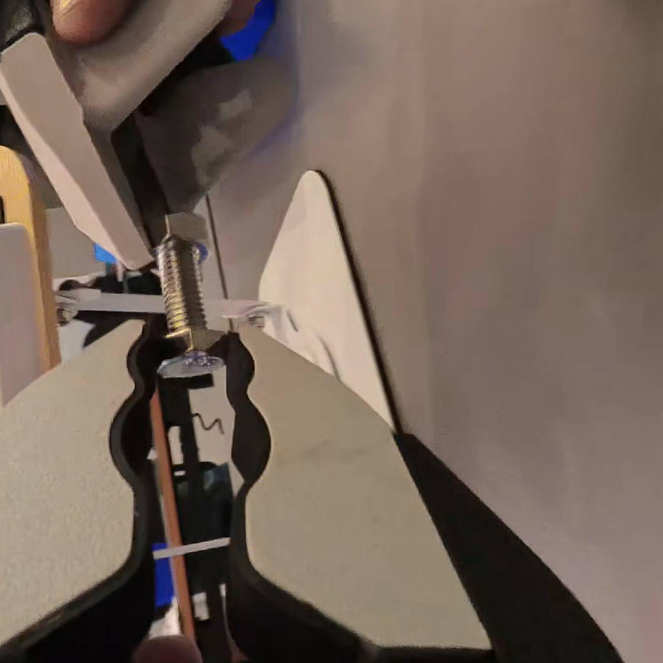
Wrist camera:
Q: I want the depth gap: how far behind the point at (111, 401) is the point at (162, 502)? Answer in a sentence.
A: The point at (162, 502) is more remote from the camera than the point at (111, 401) by 58.3 in.
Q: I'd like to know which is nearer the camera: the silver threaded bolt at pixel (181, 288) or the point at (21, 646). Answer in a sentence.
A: In the depth comparison of the silver threaded bolt at pixel (181, 288) and the point at (21, 646), the closer one is the point at (21, 646).
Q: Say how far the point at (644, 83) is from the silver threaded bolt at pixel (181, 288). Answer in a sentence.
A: A string stretched from the point at (644, 83) to the silver threaded bolt at pixel (181, 288) would measure 4.3 in.
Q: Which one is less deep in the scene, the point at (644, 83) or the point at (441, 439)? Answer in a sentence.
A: Measured from the camera, the closer of the point at (644, 83) and the point at (441, 439) is the point at (644, 83).
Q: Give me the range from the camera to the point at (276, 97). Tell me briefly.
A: The point at (276, 97) is at a depth of 6.7 in.
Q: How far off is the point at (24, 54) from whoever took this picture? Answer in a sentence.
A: The range from the camera to the point at (24, 54) is 4.7 in.
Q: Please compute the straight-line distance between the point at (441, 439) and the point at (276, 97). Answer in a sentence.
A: Measured point to point, the point at (441, 439) and the point at (276, 97) are 5.5 in apart.
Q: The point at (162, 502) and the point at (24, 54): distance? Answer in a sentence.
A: Going straight from the point at (162, 502) to the point at (24, 54) covers 63.8 in.
